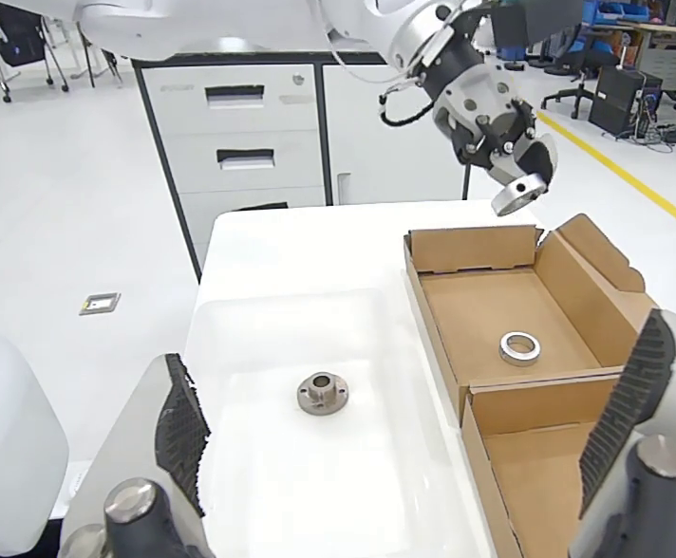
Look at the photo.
Operator: Which sits closer to the camera, the point at (x=661, y=212) or the point at (x=353, y=523), in this frame?
Robot: The point at (x=353, y=523).
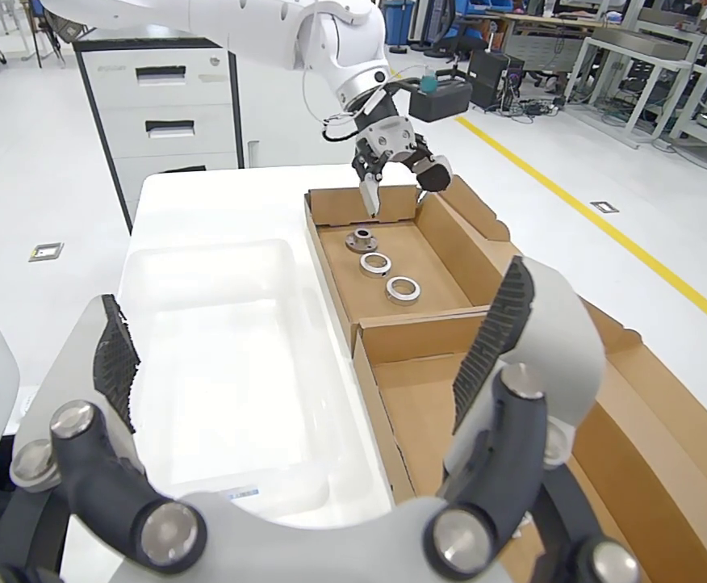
Operator: Which sits closer to the camera, the point at (x=396, y=128) or the point at (x=56, y=145), in this frame?
Robot: The point at (x=396, y=128).
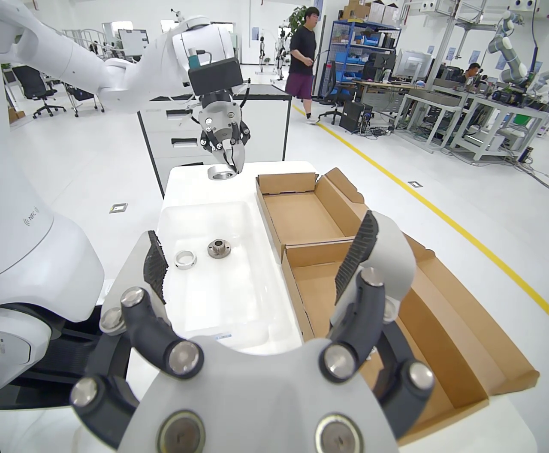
Operator: Which sits closer to the camera, the point at (x=174, y=260) or the point at (x=130, y=21), in this frame?
Robot: The point at (x=174, y=260).
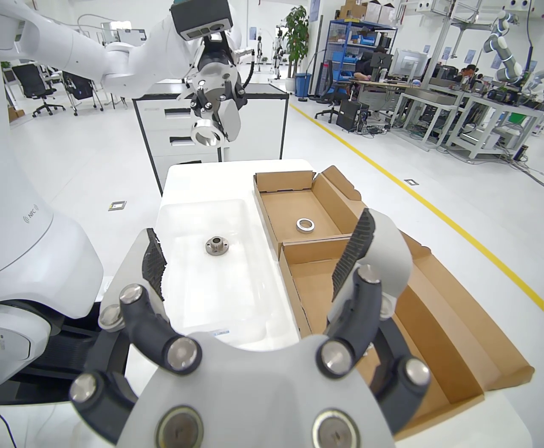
Operator: Which sits closer to the camera, the point at (x=338, y=74) or the point at (x=35, y=130), in this frame?
Robot: The point at (x=35, y=130).
